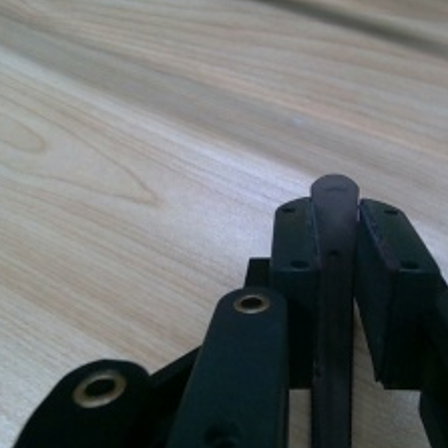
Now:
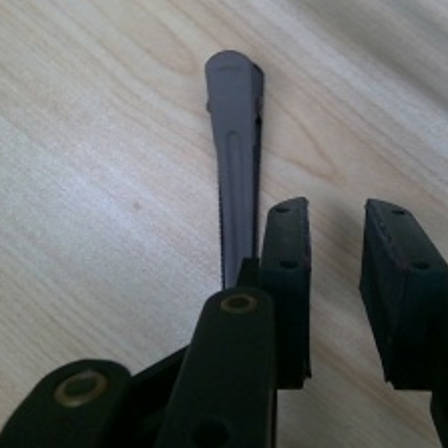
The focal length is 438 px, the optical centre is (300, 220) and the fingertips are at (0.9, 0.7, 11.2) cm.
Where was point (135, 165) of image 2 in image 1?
out of view
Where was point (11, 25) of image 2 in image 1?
out of view
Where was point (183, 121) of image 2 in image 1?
[27, 182]
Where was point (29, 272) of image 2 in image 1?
out of view
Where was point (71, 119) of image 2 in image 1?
out of view
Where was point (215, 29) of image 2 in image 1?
[64, 121]
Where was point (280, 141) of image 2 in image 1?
[109, 184]
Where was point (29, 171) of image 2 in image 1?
out of view
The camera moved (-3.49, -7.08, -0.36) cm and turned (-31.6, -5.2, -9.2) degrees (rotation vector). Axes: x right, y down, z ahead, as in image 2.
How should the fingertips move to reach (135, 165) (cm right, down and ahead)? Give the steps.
In image 1: out of view, so can't triangulate
Estimated depth ≈ 12.2 cm
Right of the camera = (x - centre x) * depth / focal length = (135 - 300) * 12.2 / 438 = -4.6 cm
Down from the camera = (y - centre y) * depth / focal length = (165 - 220) * 12.2 / 438 = -1.5 cm
Offset = (right, down, depth) - fingertips = (-4.6, -1.5, 12.2) - (0.9, 0.7, 11.2) = (-5.5, -2.2, 1.0) cm
Between the fingers? no
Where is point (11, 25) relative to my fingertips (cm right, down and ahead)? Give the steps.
In image 1: out of view, so can't triangulate
Estimated depth ≈ 12.4 cm
Right of the camera = (x - centre x) * depth / focal length = (11 - 300) * 12.4 / 438 = -8.2 cm
Down from the camera = (y - centre y) * depth / focal length = (25 - 220) * 12.4 / 438 = -5.5 cm
Offset = (right, down, depth) - fingertips = (-8.2, -5.5, 12.4) - (0.9, 0.7, 11.2) = (-9.1, -6.2, 1.2) cm
Between the fingers? no
